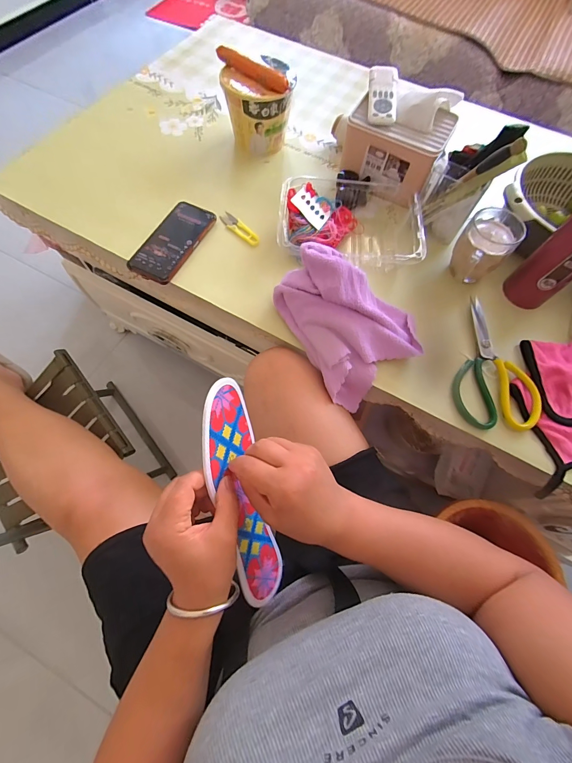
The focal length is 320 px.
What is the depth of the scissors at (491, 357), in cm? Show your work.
Edges: (470, 304), (542, 411)
Actual span parallel to the image plane ≈ 19.2 cm
Span in pixels = √((542 - 470)² + (411 - 304)²) = 129 px
Distance = focal length × actual span / span in pixels = 320 × 19.2 / 129 = 47.6 cm
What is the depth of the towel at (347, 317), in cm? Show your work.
Edges: (302, 243), (405, 359)
Actual span parallel to the image plane ≈ 23.2 cm
Span in pixels = √((405 - 302)² + (359 - 243)²) = 155 px
Distance = focal length × actual span / span in pixels = 320 × 23.2 / 155 = 47.9 cm
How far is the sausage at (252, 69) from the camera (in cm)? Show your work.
Edges: (216, 52), (288, 89)
Actual span parallel to the image plane ≈ 14.0 cm
Span in pixels = √((288 - 216)² + (89 - 52)²) = 81 px
Distance = focal length × actual span / span in pixels = 320 × 14.0 / 81 = 55.3 cm
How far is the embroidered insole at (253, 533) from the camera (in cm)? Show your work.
Edges: (215, 382), (265, 605)
Actual span parallel to the image plane ≈ 24.6 cm
Span in pixels = √((265 - 215)² + (605 - 382)²) = 229 px
Distance = focal length × actual span / span in pixels = 320 × 24.6 / 229 = 34.4 cm
